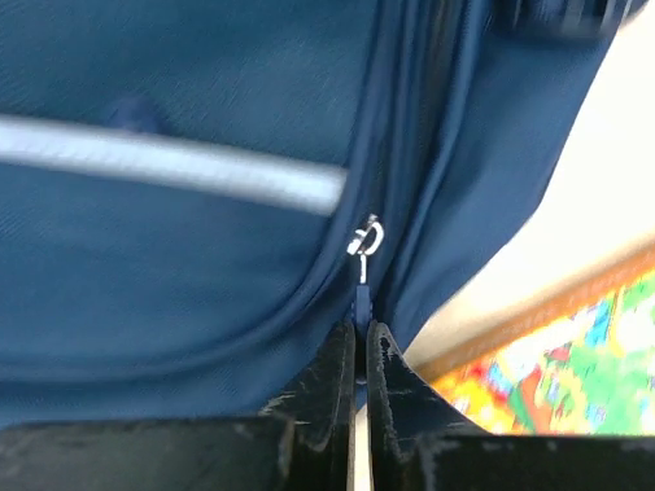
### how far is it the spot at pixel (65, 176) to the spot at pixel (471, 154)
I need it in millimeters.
approx 120 mm

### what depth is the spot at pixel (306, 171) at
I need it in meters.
Maybe 0.159 m.

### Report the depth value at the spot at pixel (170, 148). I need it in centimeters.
Its depth is about 15.2 cm.

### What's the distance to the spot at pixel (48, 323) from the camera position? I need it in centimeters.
Somewhere near 15.3 cm.

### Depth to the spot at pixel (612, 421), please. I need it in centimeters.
The camera is 17.1 cm from the spot at pixel (612, 421).

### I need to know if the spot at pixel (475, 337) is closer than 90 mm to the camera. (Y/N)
N

